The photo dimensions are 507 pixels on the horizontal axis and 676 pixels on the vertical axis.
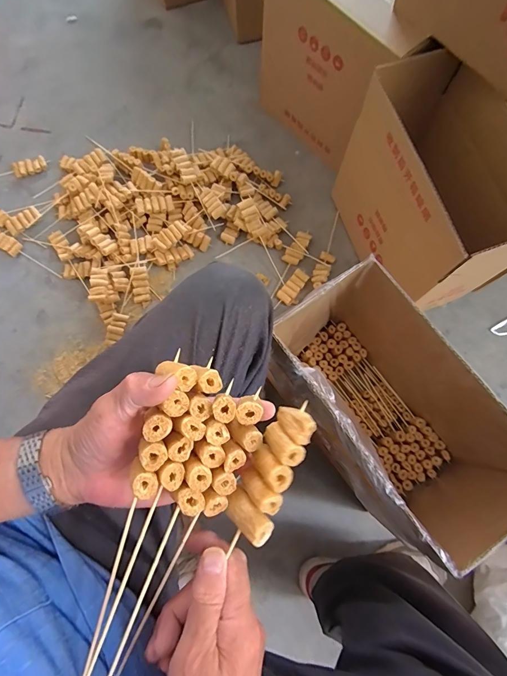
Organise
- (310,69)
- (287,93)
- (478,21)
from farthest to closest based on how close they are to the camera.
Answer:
(287,93), (310,69), (478,21)

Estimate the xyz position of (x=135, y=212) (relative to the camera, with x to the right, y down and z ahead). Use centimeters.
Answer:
(-29.2, -30.7, 86.4)

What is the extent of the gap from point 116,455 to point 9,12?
155.4 centimetres

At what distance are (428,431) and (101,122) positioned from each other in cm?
114.9

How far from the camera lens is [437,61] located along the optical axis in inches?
25.16

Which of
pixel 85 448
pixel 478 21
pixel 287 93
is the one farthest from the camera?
pixel 287 93

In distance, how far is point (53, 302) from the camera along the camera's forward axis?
836 millimetres

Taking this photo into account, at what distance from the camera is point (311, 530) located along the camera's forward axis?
711mm

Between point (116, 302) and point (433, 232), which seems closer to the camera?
point (433, 232)

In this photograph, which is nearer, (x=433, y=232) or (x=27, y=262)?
(x=433, y=232)

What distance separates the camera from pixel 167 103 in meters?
1.00

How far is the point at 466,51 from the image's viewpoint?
1.951ft

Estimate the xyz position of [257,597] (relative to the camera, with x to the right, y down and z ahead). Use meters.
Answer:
(0.006, 0.518, 0.687)

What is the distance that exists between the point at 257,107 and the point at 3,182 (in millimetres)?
706

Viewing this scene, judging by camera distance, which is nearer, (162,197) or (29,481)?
(29,481)

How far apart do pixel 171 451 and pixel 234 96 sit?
1.08 metres

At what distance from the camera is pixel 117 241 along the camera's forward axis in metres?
0.85

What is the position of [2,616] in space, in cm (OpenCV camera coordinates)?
(-16.0, 17.9, 21.9)

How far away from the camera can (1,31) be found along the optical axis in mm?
1084

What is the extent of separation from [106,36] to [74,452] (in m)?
1.32

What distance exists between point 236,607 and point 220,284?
27.5 cm

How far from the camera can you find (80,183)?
34.07 inches

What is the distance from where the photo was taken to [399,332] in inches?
22.47
